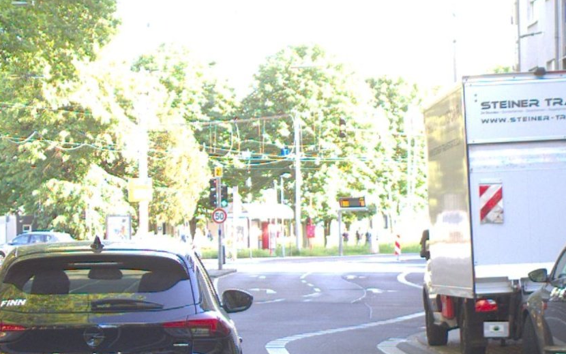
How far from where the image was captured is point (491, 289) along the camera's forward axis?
1001 inches

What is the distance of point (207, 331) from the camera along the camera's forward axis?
12838 millimetres

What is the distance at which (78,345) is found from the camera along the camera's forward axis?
12.8m

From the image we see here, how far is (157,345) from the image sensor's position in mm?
12701

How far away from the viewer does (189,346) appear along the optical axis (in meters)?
12.7

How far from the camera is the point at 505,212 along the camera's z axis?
82.7 feet

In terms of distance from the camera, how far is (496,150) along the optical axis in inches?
996

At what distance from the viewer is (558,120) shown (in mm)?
25336
